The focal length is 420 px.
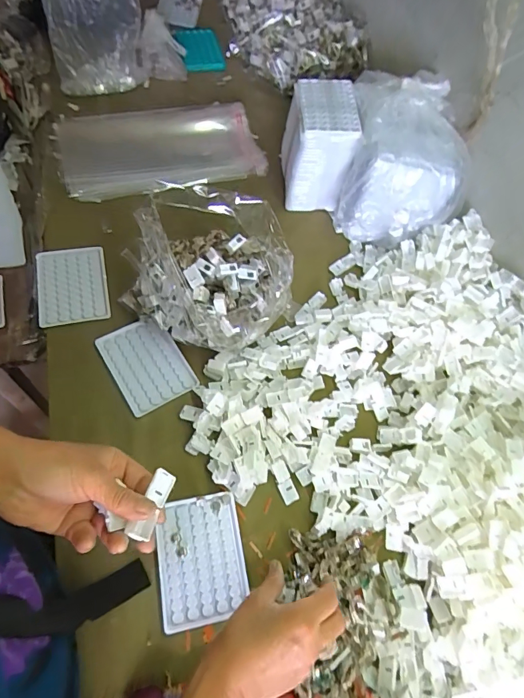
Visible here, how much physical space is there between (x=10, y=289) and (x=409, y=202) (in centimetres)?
63.0

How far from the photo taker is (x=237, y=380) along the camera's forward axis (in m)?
0.578

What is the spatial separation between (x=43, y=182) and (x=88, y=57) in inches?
10.47

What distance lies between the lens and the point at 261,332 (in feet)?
1.933

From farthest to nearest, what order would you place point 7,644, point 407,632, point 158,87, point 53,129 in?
1. point 158,87
2. point 53,129
3. point 407,632
4. point 7,644

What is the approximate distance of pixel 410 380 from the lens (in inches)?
23.54

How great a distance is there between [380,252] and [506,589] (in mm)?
496

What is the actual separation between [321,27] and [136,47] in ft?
1.159

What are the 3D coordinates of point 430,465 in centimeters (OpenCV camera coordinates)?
(20.6, 14.2, 51.8)

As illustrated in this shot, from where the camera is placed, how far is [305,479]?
1.742 ft

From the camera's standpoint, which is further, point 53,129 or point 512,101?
point 53,129

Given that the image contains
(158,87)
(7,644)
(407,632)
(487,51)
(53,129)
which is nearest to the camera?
(7,644)

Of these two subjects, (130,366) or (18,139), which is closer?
(130,366)

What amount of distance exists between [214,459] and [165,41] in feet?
2.589

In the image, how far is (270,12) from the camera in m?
0.858

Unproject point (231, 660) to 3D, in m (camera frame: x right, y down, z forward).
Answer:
(-0.024, 0.246, 0.335)

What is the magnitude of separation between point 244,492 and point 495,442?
0.328m

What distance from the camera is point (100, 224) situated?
0.677m

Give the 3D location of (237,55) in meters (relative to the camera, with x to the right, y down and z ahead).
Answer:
(-0.050, -0.603, 0.871)

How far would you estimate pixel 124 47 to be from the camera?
798 millimetres

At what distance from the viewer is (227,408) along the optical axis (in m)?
0.534

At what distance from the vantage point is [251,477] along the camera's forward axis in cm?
50.9

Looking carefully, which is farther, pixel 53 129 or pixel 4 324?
pixel 53 129
